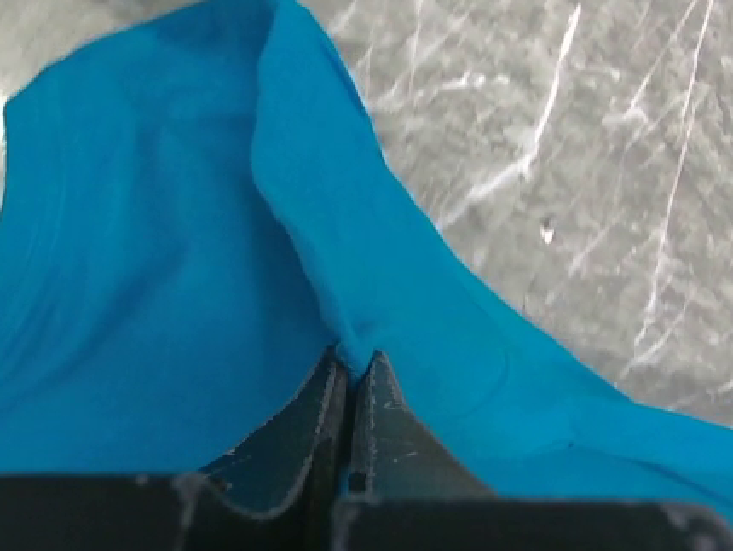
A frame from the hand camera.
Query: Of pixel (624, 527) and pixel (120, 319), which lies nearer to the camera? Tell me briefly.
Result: Pixel (624, 527).
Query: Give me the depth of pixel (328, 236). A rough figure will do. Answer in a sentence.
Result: It's about 0.24 metres away.
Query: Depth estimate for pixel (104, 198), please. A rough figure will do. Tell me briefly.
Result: About 0.26 metres from the camera.
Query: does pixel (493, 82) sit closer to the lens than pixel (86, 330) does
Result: No
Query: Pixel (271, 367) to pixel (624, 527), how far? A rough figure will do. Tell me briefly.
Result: Around 0.23 metres.
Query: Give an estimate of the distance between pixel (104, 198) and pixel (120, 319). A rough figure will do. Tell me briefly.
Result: Close to 0.05 metres.
